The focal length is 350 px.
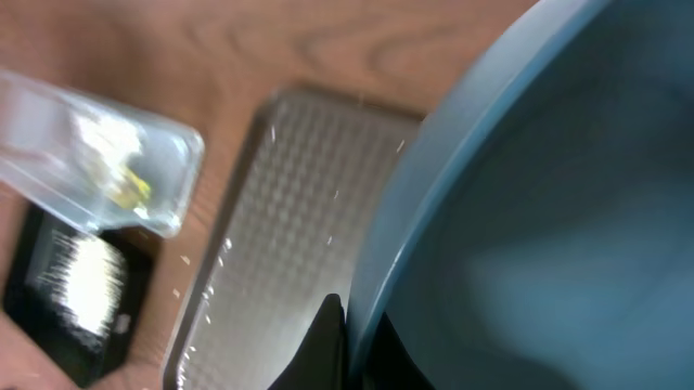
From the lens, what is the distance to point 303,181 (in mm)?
381

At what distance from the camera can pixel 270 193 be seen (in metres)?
0.397

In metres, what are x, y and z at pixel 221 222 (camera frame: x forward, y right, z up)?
(0.420, -0.146, -0.035)

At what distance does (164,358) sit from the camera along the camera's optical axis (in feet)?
1.406

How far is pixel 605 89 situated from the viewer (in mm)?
107

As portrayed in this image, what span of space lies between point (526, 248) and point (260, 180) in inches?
12.68

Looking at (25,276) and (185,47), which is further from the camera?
(25,276)

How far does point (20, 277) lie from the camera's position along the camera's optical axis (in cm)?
55.6

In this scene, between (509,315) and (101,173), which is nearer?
(509,315)

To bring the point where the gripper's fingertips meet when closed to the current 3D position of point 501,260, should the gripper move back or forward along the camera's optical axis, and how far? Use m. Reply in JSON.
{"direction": "forward", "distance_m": 0.033}

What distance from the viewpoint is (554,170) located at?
0.118 m

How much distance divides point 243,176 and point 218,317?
6.66 inches

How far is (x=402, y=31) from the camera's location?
353 millimetres

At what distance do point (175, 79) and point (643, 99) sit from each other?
51.4 cm

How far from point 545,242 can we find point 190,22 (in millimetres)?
522

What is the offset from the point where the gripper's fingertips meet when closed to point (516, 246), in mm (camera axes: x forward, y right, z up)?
(32, 63, 16)

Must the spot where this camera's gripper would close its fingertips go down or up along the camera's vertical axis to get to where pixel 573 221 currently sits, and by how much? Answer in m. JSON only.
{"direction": "up", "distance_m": 0.025}

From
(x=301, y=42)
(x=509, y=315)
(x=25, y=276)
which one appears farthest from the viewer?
(x=25, y=276)

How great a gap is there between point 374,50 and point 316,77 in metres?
0.071

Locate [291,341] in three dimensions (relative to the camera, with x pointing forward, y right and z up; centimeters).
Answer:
(36.9, -5.5, -15.6)

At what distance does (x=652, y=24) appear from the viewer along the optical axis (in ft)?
0.317

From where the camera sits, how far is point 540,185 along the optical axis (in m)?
0.120

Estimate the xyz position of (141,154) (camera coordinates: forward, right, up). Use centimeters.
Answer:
(46.8, -27.1, 5.2)

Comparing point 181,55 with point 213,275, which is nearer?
point 213,275

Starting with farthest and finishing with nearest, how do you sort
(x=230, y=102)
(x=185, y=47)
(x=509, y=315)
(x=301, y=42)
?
(x=185, y=47)
(x=230, y=102)
(x=301, y=42)
(x=509, y=315)

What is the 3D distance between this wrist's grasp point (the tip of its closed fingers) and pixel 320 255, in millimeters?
272

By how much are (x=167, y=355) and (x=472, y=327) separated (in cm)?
42.3
